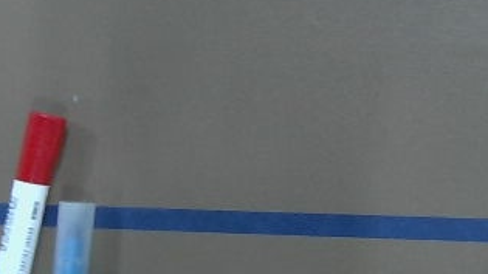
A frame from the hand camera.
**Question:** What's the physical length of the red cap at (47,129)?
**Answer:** About 30 mm.

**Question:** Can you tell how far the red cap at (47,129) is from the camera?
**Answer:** About 313 mm.

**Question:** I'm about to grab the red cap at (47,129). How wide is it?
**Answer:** About 16 mm.

